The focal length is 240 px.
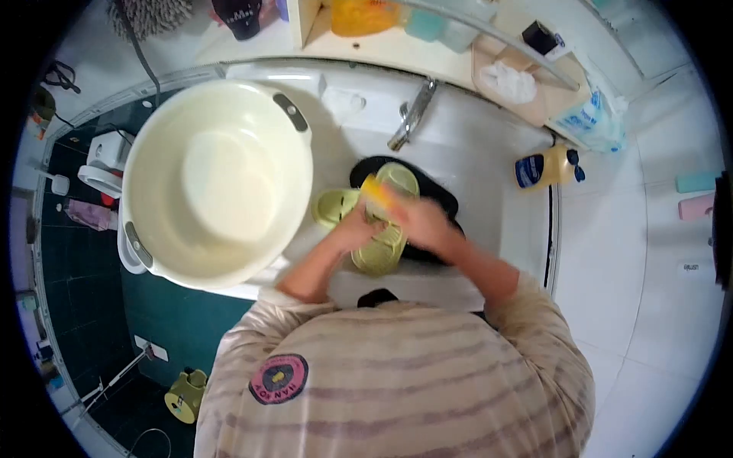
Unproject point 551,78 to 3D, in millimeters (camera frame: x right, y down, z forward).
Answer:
(264, -224, 213)

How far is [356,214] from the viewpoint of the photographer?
41.7cm

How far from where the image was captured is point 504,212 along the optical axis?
514 millimetres

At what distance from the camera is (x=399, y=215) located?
446mm

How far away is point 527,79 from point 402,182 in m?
0.319

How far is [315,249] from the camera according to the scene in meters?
0.365

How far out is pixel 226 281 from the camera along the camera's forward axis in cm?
31.2

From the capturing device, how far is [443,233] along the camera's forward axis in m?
0.416

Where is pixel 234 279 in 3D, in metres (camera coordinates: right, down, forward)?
(-0.211, 0.075, 0.314)

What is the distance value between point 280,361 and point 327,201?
0.357 m

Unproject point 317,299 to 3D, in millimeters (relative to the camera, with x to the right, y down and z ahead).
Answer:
(-83, 105, 343)

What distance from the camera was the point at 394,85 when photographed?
40.1 cm

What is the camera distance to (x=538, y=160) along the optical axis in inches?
15.62

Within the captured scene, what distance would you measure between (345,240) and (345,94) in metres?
0.283

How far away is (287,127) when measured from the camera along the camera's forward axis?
320 mm
